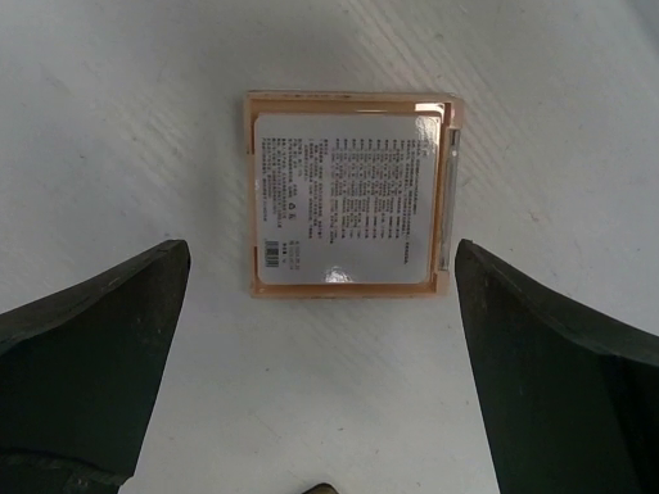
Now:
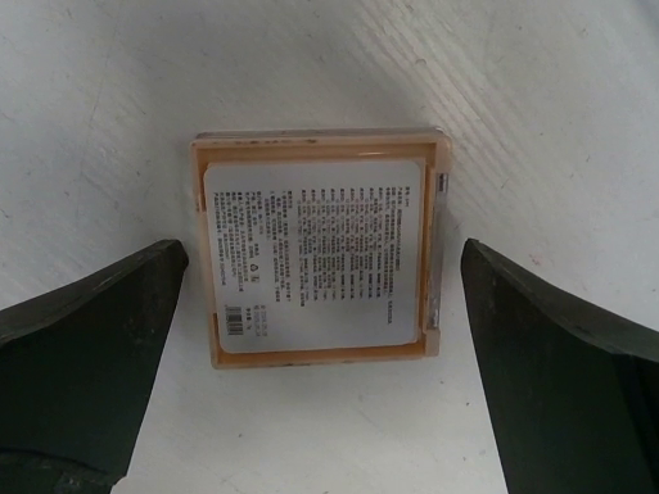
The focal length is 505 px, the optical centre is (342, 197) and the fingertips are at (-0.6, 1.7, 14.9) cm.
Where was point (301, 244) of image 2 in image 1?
[333, 186]
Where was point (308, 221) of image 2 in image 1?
[340, 166]
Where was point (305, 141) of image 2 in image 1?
[340, 97]
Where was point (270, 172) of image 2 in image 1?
[310, 122]
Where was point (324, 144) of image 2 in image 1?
[356, 100]
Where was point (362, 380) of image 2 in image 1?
[380, 316]
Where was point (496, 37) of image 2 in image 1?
[503, 18]
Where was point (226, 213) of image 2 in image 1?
[271, 156]
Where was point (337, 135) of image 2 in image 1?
[367, 93]
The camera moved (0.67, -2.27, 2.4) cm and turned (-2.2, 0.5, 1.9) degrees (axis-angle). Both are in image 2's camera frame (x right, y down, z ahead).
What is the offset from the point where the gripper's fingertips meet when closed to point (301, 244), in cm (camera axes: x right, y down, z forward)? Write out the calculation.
Match in image 1: (333, 186)
Lens distortion: small
With the camera's turn undone = (333, 186) rotated by (2.2, -0.5, -1.9) degrees = (328, 167)
Parallax in y = 167 − 244 = -77 px
Pixels from centre = 167 − 197 = -30 px
Depth = (focal length × move down − pixels from centre × move ahead) ÷ parallax = (505 × (-2.27) − (-30) × 2.4) ÷ (-77) = (-1146.35 − (-72)) ÷ (-77) = -1074.35 ÷ (-77) = 14.0 cm
Right of the camera = (x − centre x) × depth ÷ focal length = (301 − 342) × 14.0 ÷ 505 = -1.1 cm
Down from the camera = (y − centre y) × depth ÷ focal length = (244 − 197) × 14.0 ÷ 505 = 1.3 cm
Offset = (right, down, depth) − fingertips = (-1.1, 1.3, 14.0) − (-0.6, 1.7, 14.9) = (-0.5, -0.4, -0.9) cm
Between the fingers? yes
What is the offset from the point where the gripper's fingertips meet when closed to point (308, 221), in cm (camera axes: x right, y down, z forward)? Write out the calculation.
Match in image 1: (340, 166)
Lens distortion: small
With the camera's turn undone = (340, 166) rotated by (2.2, -0.5, -1.9) degrees = (334, 147)
Parallax in y = 147 − 221 = -74 px
Pixels from centre = 147 − 197 = -50 px
Depth = (focal length × move down − pixels from centre × move ahead) ÷ parallax = (505 × (-2.27) − (-50) × 2.4) ÷ (-74) = (-1146.35 − (-120)) ÷ (-74) = -1026.35 ÷ (-74) = 13.9 cm
Right of the camera = (x − centre x) × depth ÷ focal length = (308 − 342) × 13.9 ÷ 505 = -0.9 cm
Down from the camera = (y − centre y) × depth ÷ focal length = (221 − 197) × 13.9 ÷ 505 = 0.7 cm
Offset = (right, down, depth) − fingertips = (-0.9, 0.7, 13.9) − (-0.6, 1.7, 14.9) = (-0.3, -1.0, -1.0) cm
Between the fingers? maybe
